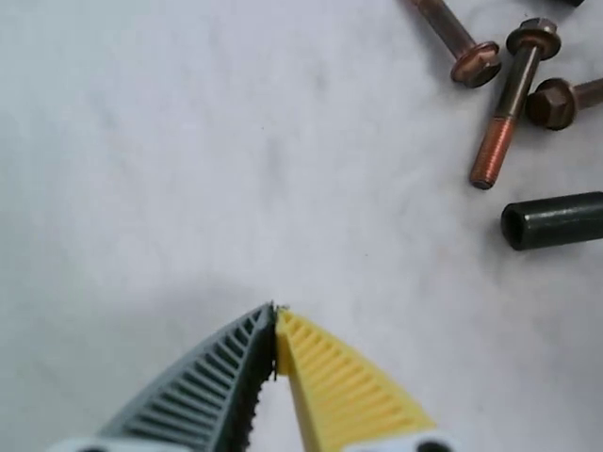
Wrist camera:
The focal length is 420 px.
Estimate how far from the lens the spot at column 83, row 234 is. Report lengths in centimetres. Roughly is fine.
17 centimetres
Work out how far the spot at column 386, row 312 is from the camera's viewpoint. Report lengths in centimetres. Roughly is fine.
15 centimetres
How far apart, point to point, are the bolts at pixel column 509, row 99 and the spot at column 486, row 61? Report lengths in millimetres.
17 millimetres
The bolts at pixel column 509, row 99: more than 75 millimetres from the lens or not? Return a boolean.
true
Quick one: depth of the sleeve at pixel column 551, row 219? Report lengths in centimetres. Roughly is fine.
15 centimetres
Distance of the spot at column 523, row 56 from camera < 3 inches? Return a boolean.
false
